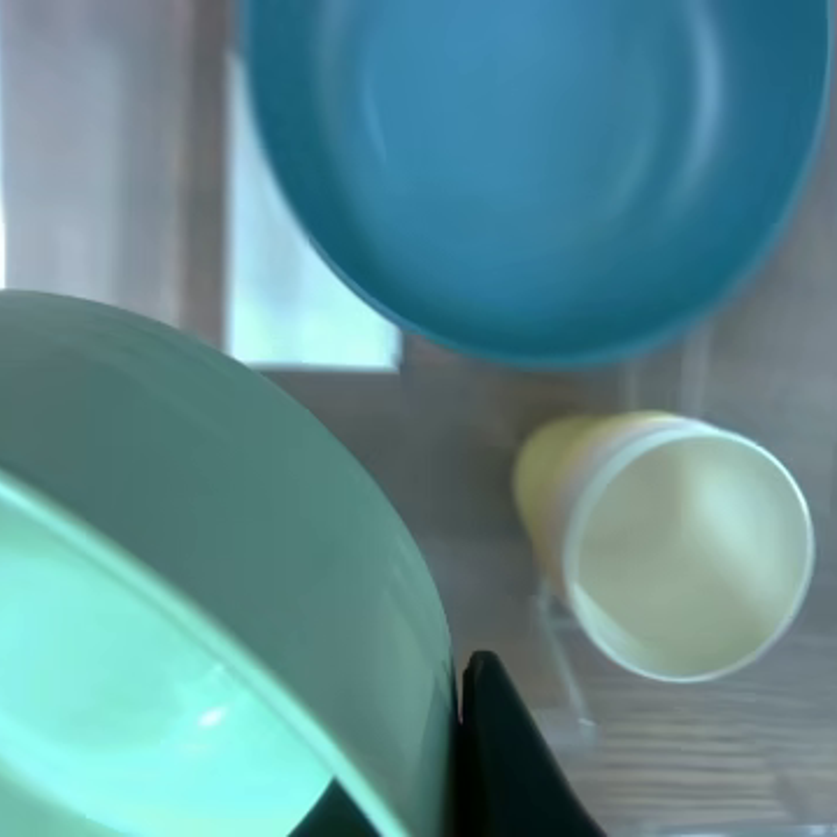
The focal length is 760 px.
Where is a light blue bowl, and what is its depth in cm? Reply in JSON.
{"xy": [538, 152], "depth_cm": 29.9}
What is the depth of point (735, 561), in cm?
23.9
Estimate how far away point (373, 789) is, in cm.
6.0
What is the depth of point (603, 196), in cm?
30.4
